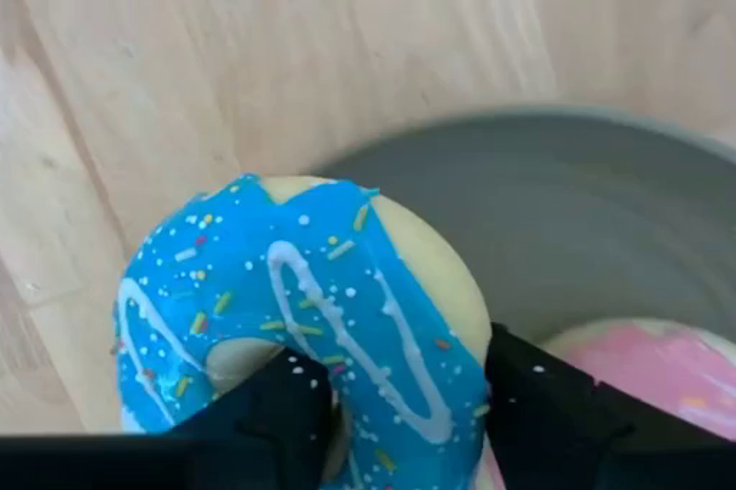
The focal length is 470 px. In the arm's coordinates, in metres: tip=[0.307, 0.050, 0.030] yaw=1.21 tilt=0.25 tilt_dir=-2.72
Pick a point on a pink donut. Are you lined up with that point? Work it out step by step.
Pink donut: at (680, 375)
Where the gripper would land: (402, 338)
Error right in the image ≈ 0.065 m
Error up in the image ≈ -0.009 m
Image right, in the arm's axes = (cos(yaw), sin(yaw)) = (cos(1.21), sin(1.21)) = (0.353, 0.936)
Image up, in the arm's axes = (-sin(yaw), cos(yaw)) = (-0.936, 0.353)
Move = error right × image right + error up × image up = 0.065 × (0.353, 0.936) + (-0.009) × (-0.936, 0.353) = (0.031, 0.058) m
Target = tip + move = (0.307, 0.050) + (0.031, 0.058) = (0.338, 0.108) m
Length of the move = √(0.031² + 0.058²) = 0.066 m
Lined up (within 0.02 m)? 0.066 ≥ 0.02, so no
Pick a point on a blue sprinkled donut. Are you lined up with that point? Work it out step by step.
Blue sprinkled donut: at (301, 289)
Where the gripper would land: (402, 338)
Error right in the image ≈ -0.015 m
Error up in the image ≈ 0.019 m
Image right, in the arm's axes = (cos(yaw), sin(yaw)) = (cos(1.21), sin(1.21)) = (0.353, 0.936)
Image up, in the arm's axes = (-sin(yaw), cos(yaw)) = (-0.936, 0.353)
Move = error right × image right + error up × image up = -0.015 × (0.353, 0.936) + 0.019 × (-0.936, 0.353) = (-0.023, -0.007) m
Target = tip + move = (0.307, 0.050) + (-0.023, -0.007) = (0.284, 0.043) m
Length of the move = √((-0.023)² + (-0.007)²) = 0.024 m
Lined up (within 0.02 m)? 0.024 ≥ 0.02, so no
